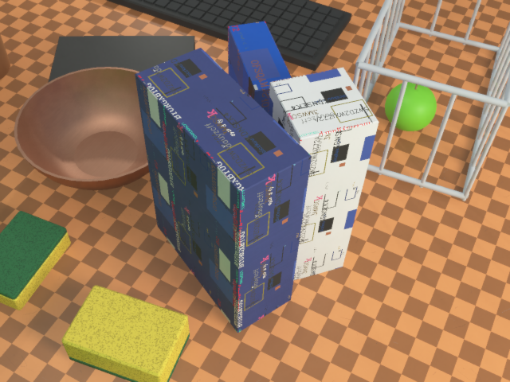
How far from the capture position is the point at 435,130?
779 millimetres

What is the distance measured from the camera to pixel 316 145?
1.597ft

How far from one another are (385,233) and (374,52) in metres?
0.21

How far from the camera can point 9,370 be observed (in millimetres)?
568

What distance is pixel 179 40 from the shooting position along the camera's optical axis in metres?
0.84

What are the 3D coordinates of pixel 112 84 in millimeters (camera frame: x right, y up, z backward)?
(-169, 126, -757)

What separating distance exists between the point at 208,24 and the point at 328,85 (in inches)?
16.22

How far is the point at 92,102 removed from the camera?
759 mm

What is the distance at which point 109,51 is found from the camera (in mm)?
817

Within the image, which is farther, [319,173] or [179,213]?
[179,213]

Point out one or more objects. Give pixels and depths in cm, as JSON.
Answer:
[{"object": "bowl", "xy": [85, 130], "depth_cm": 75.4}, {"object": "sponge", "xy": [127, 337], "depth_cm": 55.2}]

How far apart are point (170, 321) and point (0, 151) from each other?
32.3cm

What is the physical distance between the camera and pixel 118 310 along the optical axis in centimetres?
56.8

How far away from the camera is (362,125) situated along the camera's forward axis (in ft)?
1.60

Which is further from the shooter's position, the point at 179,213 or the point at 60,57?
the point at 60,57

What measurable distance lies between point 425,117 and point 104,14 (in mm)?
475

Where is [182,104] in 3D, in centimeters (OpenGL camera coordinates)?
(-5.6, 6.7, -49.2)

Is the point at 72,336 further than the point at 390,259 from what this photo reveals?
No
